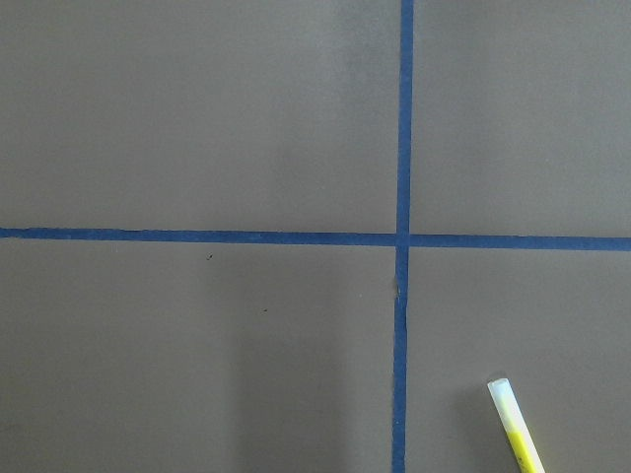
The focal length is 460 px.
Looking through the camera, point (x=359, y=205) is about 0.372 m away.
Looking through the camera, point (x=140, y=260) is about 0.393 m away.
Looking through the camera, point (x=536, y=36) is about 0.362 m away.
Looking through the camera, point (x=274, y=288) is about 0.377 m away.
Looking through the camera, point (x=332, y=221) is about 0.374 m away.
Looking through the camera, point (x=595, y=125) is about 0.353 m away.
